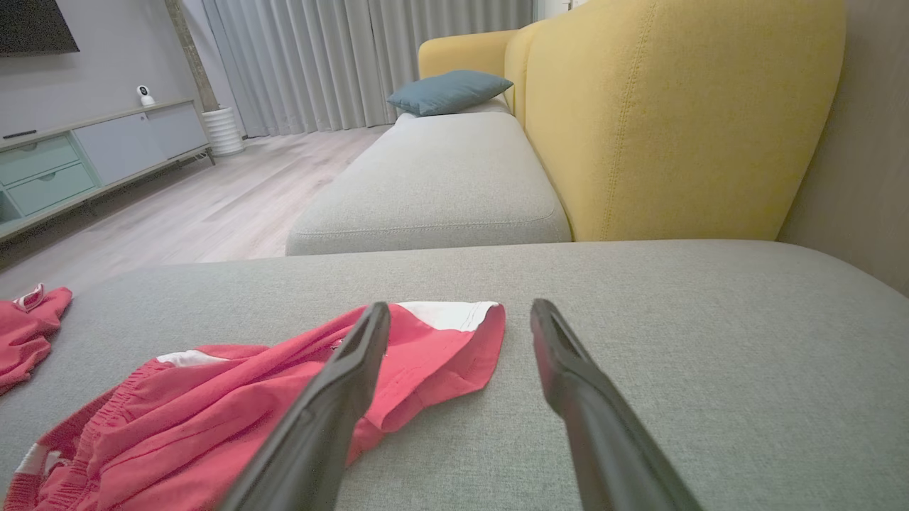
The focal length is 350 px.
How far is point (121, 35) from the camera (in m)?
2.294
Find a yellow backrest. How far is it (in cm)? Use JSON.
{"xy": [683, 86], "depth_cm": 43.5}
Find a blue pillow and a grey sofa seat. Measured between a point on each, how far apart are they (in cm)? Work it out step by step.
Blue pillow: at (437, 94), depth ≈ 155.2 cm
Grey sofa seat: at (446, 187), depth ≈ 71.0 cm
Gap in the image plane ≈ 65.2 cm
Depth gap = 155.2 - 71.0 = 84.2 cm
Straight-line distance = √(gap in the image plane² + depth gap²) = √(65.2² + 84.2²) = 106.5 cm
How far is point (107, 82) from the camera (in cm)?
222.2
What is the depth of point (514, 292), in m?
0.359
